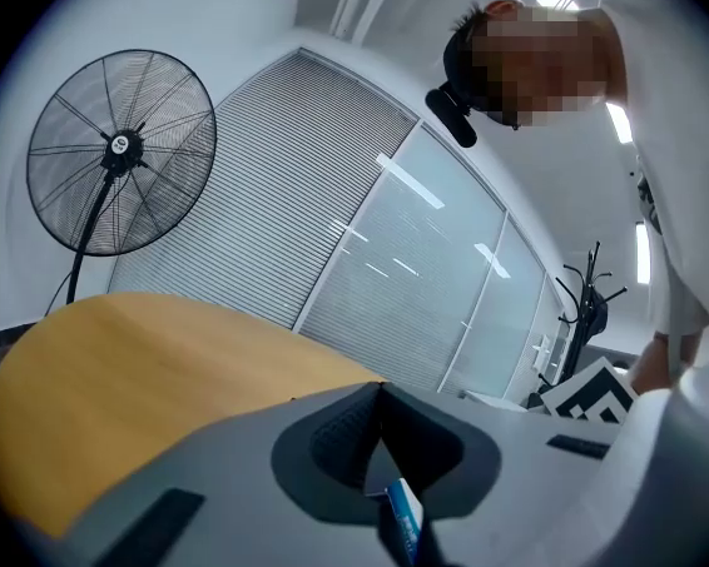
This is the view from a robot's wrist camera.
[INFO] the surface at (302, 220) distance to camera (inches): 36.7
[INFO] measured depth of the surface at (236, 247) (inches): 33.5
[INFO] the surface at (545, 331) vs the surface at (459, 342) closest: surface at (459, 342)
[INFO] distance camera to the surface at (407, 150) (inches): 42.2
[INFO] further back: the surface at (386, 239) or the surface at (227, 357): surface at (386, 239)
[INFO] distance between the surface at (386, 239) and the surface at (545, 331) (inches): 99.5
[INFO] d(the surface at (227, 357), the surface at (407, 150)) (inches): 55.2
